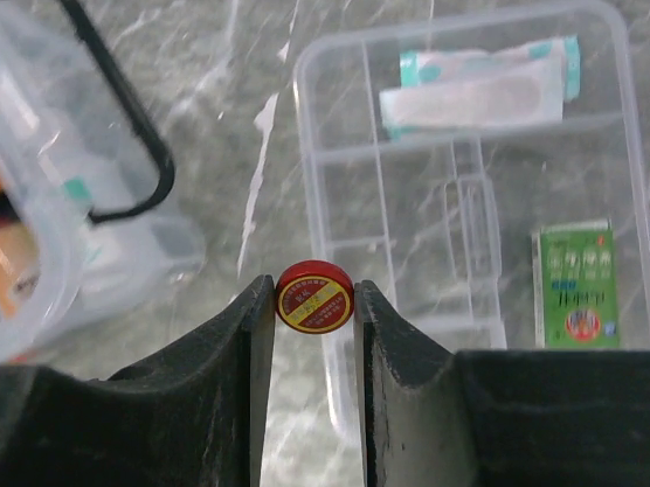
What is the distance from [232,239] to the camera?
0.255 m

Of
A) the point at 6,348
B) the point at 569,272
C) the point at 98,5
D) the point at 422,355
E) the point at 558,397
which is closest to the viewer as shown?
the point at 558,397

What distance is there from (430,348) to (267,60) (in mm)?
210

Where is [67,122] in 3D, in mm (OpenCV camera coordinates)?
(-150, -71, 267)

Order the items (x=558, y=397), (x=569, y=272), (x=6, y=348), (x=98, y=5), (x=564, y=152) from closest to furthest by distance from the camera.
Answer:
(x=558, y=397)
(x=6, y=348)
(x=569, y=272)
(x=564, y=152)
(x=98, y=5)

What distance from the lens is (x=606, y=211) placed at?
229 mm

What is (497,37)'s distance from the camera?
235mm

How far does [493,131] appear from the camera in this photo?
0.773 feet

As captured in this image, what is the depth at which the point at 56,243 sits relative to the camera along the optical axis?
0.459 feet

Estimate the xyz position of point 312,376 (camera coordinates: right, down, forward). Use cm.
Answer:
(-0.7, 7.2, 25.0)

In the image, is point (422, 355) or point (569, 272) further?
point (569, 272)

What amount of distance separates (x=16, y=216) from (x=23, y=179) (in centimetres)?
12.0

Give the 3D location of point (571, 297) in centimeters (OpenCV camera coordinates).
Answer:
(11.4, 2.5, 21.0)

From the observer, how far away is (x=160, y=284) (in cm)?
25.5

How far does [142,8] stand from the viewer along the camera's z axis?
0.851 feet

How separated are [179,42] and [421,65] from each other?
0.136 meters

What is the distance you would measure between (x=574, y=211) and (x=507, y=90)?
7.1cm

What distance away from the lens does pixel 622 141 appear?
227 mm

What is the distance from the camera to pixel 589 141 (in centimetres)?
22.9

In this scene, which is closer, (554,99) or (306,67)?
(554,99)

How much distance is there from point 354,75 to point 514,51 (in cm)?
8.2

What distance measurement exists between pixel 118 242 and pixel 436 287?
159 millimetres

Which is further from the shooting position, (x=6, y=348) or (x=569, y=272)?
(x=569, y=272)
